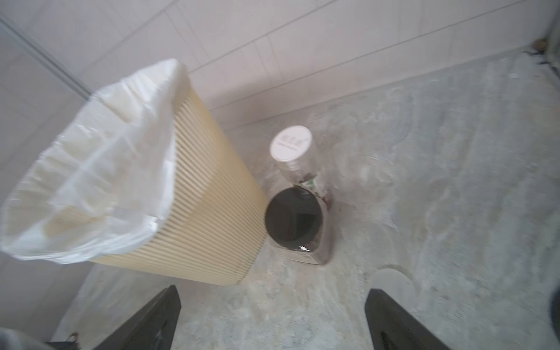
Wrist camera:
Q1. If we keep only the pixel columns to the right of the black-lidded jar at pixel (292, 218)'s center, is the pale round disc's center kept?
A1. yes

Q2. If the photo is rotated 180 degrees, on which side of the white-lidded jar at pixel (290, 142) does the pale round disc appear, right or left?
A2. left

